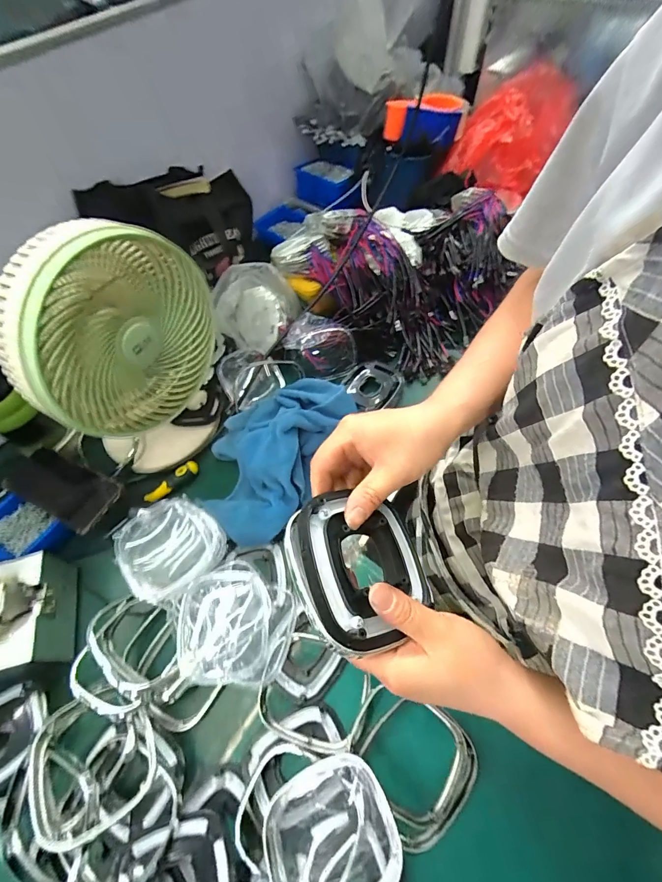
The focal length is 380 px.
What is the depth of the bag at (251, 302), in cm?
66.4
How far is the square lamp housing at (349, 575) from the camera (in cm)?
28.7
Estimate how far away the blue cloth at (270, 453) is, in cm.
57.7
